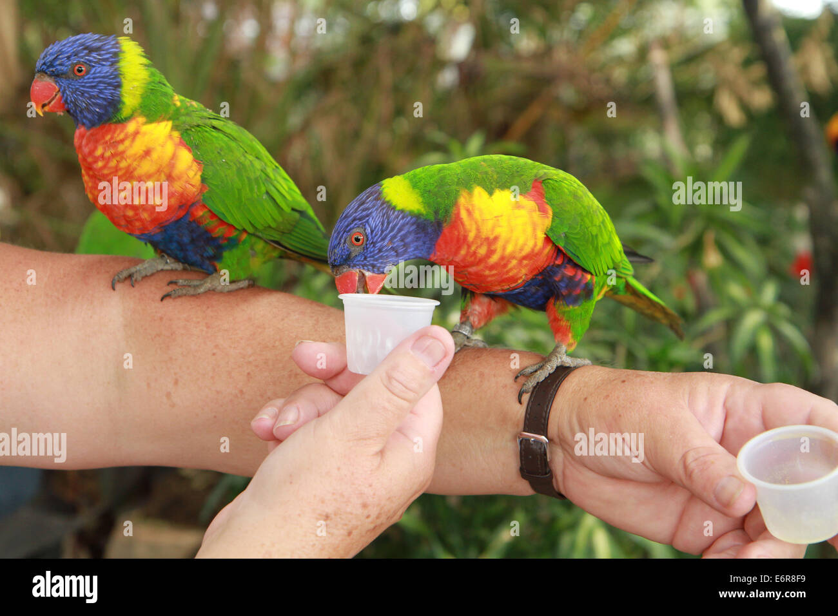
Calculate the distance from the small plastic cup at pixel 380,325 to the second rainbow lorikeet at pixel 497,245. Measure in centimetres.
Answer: 8.6
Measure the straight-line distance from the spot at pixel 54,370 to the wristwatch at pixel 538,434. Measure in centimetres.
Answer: 28.6
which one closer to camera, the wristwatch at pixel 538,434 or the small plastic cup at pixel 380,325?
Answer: small plastic cup
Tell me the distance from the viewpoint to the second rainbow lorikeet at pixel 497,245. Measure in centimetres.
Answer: 39.4
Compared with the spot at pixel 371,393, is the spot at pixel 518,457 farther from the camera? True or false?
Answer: true
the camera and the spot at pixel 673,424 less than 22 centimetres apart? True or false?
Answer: false
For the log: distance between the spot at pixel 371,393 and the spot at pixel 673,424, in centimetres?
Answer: 15.3
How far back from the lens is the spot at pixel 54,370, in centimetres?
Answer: 45.3
